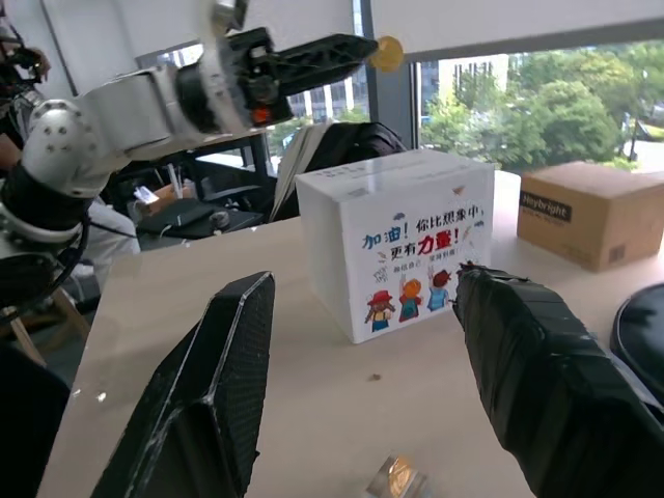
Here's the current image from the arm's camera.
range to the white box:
0.374 meters.
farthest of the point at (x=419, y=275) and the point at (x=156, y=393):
The point at (x=419, y=275).
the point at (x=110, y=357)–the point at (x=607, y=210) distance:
0.554 meters.
